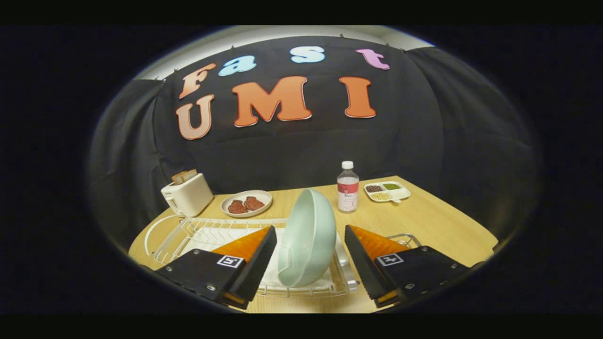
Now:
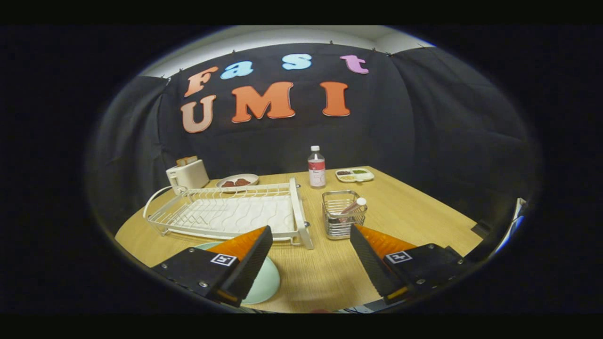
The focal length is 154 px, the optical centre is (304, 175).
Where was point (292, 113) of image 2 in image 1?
[308, 114]
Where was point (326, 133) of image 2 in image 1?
[350, 139]
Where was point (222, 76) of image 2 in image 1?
[221, 73]
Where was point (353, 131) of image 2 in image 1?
[381, 135]
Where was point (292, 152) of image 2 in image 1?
[311, 162]
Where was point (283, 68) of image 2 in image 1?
[292, 61]
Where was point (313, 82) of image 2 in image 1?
[330, 76]
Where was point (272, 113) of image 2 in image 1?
[283, 115]
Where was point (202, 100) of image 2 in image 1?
[199, 102]
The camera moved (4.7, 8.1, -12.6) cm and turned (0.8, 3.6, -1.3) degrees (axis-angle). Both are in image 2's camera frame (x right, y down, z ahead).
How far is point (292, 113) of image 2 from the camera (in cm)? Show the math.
In image 1: (308, 114)
Lens distortion: too large to triangulate
Depth ≈ 71.4 cm
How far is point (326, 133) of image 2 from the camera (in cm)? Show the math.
In image 1: (350, 139)
Lens distortion: too large to triangulate
Depth ≈ 75.5 cm
